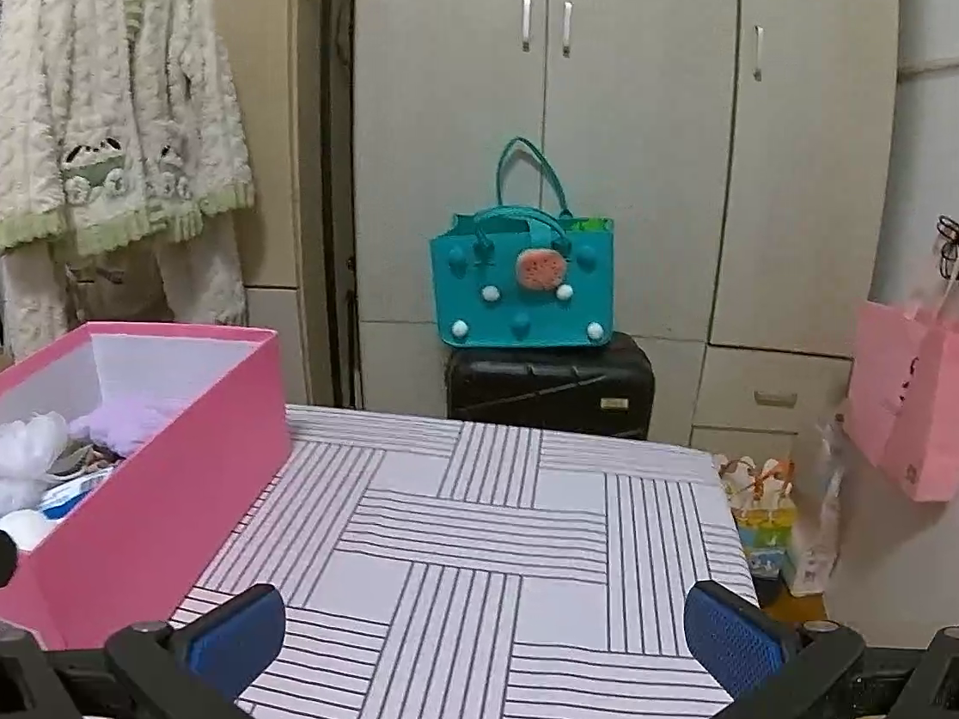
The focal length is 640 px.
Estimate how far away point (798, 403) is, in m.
1.248
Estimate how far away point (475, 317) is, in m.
1.045
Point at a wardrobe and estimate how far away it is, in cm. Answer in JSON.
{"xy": [579, 3], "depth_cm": 91.8}
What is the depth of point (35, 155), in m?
0.717
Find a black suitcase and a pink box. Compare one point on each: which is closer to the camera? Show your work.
Black suitcase: pixel (599, 391), depth ~ 103.9 cm
Pink box: pixel (131, 550), depth ~ 29.7 cm
Compare the depths: 29.7 < 103.9
Closer: pink box
